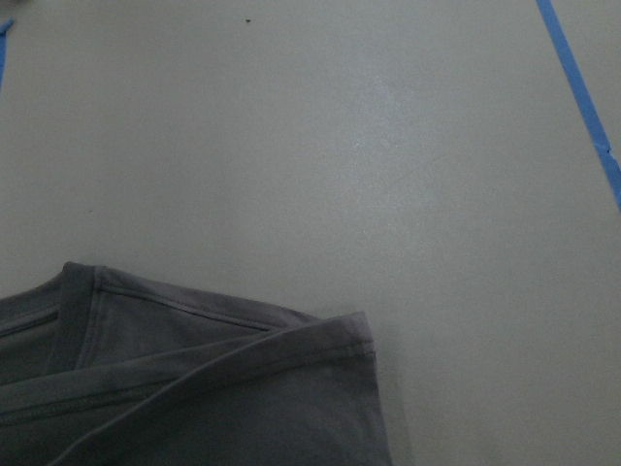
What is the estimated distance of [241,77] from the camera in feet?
1.038

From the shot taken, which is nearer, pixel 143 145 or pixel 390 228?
pixel 390 228

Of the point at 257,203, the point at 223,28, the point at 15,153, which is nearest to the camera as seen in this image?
the point at 257,203

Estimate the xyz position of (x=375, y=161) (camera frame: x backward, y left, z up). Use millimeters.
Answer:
(-288, -41, 45)

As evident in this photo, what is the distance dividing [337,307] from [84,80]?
0.242 m

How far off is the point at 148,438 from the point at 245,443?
2.00 inches

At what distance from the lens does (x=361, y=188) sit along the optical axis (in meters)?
0.282

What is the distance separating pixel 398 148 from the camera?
11.46 inches

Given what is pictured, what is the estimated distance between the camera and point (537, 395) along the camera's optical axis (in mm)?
236

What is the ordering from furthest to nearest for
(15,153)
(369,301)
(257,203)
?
(15,153)
(257,203)
(369,301)

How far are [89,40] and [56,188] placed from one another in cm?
12.3

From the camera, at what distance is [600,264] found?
0.259 m

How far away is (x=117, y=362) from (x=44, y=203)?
0.385 ft

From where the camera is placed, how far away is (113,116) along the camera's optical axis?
0.309 m

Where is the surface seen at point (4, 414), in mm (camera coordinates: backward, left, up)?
(-241, 166, -99)

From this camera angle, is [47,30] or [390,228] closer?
[390,228]

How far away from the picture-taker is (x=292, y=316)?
256 mm

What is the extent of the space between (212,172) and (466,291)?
0.172 meters

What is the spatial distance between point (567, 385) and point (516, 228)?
0.090m

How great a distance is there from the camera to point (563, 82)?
0.304 meters

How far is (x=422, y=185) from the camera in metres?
0.281

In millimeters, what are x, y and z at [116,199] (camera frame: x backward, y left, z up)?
(-287, 124, 20)
